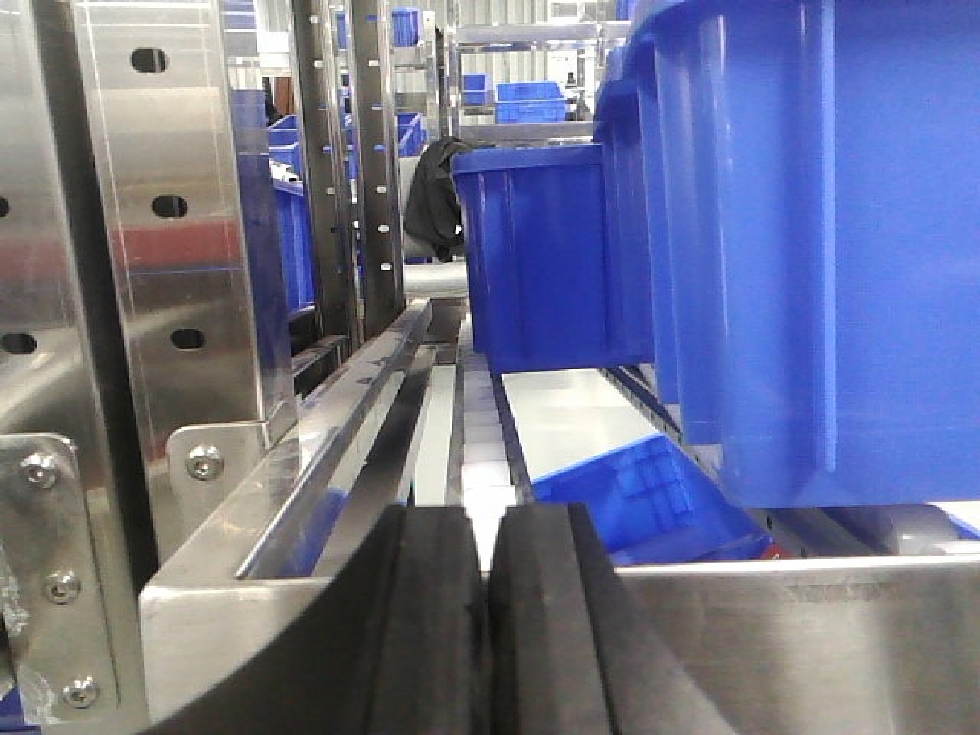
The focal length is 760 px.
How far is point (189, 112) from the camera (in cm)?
26.7
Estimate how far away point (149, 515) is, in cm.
30.8
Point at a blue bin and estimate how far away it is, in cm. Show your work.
Pixel: (559, 299)
Endpoints: (546, 148), (563, 368)
Apparent span = √((563 - 546)² + (368 - 148)²) = 221 px
Actual span ≈ 17.0 cm
Distance from the camera = focal length × actual span / apparent span = 760 × 17.0 / 221 = 58.5 cm
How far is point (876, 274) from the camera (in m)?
0.243
